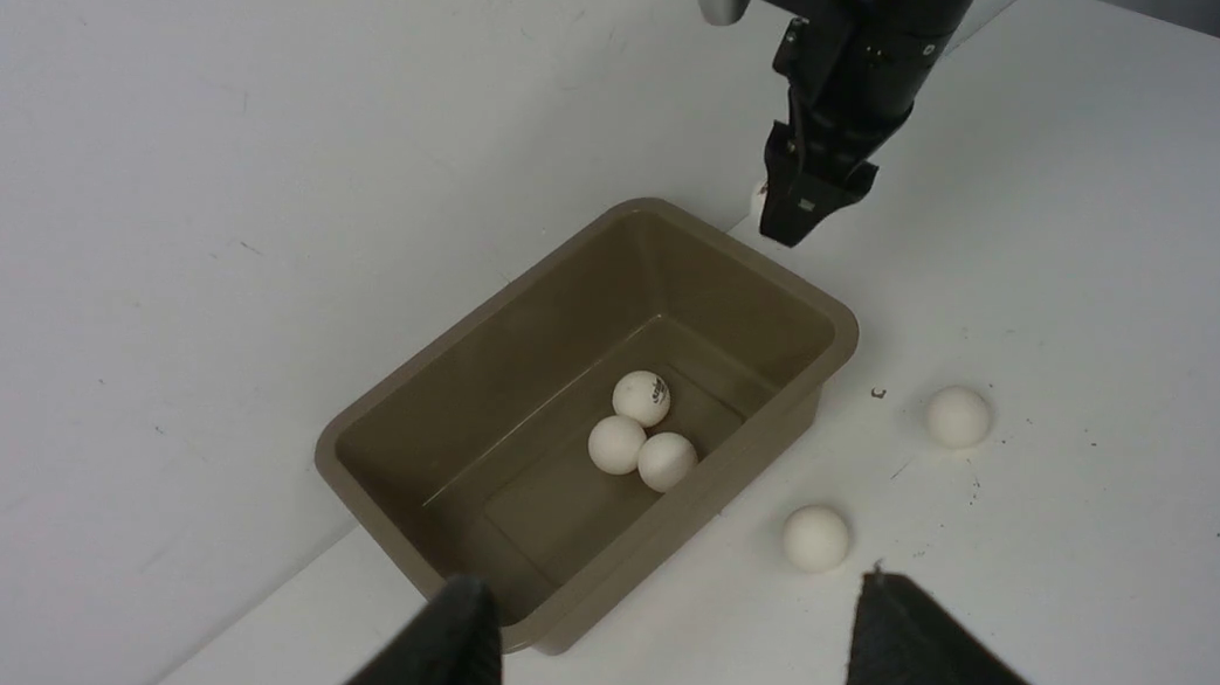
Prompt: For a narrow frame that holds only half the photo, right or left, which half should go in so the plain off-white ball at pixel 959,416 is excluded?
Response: left

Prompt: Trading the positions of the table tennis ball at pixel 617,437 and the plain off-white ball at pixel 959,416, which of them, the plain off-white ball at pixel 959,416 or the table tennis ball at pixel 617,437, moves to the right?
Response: the table tennis ball

